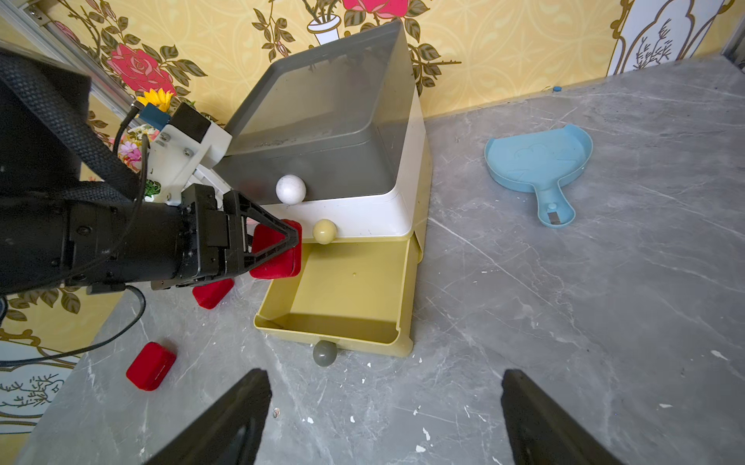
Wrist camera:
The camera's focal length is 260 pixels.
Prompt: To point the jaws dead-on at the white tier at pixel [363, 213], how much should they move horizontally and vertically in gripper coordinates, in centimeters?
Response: left by 2.0 cm, then down by 2.5 cm

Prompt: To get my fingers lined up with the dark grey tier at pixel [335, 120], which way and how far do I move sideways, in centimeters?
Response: left by 4.4 cm

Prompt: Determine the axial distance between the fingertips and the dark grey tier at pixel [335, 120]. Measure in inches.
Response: approximately 8.0 in

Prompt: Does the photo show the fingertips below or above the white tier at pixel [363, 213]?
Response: below

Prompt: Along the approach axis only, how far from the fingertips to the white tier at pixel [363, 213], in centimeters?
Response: approximately 21.2 cm

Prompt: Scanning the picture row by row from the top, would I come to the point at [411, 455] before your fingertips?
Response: no

